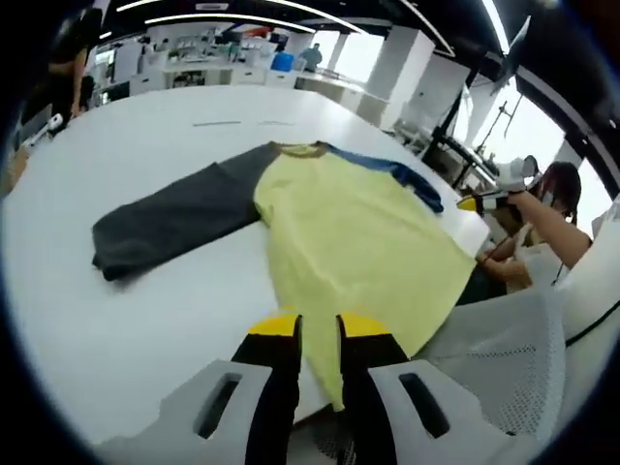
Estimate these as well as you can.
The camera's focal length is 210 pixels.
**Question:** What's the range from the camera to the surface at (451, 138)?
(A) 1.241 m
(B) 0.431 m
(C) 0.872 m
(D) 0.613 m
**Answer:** D

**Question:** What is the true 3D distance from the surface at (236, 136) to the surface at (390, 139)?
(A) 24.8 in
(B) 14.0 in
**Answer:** A

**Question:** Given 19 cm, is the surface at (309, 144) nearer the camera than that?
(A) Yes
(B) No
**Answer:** B

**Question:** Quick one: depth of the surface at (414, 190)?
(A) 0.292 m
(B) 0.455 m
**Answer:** B

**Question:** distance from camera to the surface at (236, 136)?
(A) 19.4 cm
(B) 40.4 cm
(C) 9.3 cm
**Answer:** B

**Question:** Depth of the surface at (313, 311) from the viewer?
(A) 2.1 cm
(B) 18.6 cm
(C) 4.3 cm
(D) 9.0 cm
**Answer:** B

